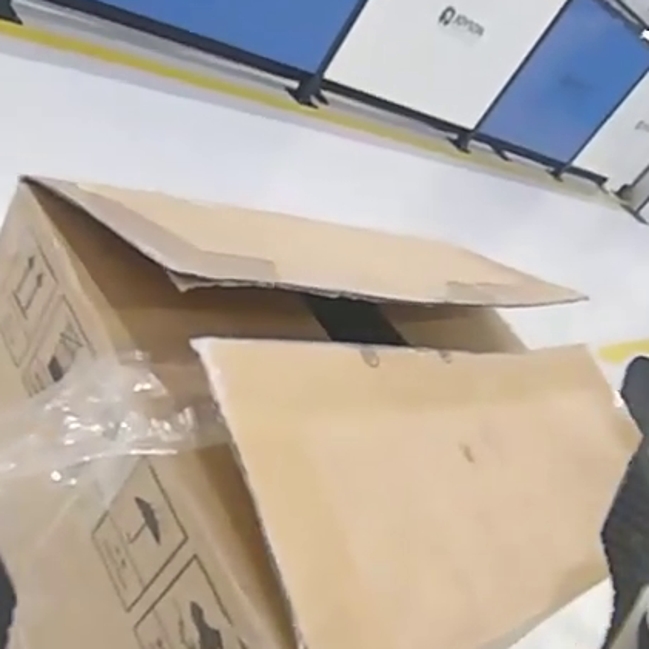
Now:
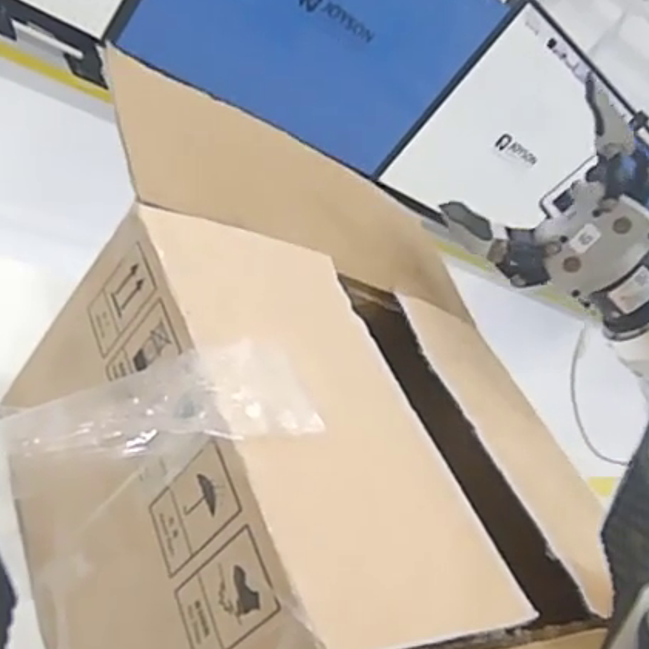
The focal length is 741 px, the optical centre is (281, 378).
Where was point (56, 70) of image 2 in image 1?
out of view
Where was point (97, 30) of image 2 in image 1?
out of view
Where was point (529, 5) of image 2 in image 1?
out of view
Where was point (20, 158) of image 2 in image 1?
out of view
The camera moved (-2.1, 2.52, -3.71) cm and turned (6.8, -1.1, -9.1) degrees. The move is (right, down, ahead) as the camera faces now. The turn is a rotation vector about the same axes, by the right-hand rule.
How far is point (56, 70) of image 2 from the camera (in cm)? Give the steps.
Same point in image 1: out of view, so can't triangulate
Estimated depth ≈ 238.5 cm
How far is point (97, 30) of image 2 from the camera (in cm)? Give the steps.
Same point in image 1: out of view, so can't triangulate
Estimated depth ≈ 240.9 cm
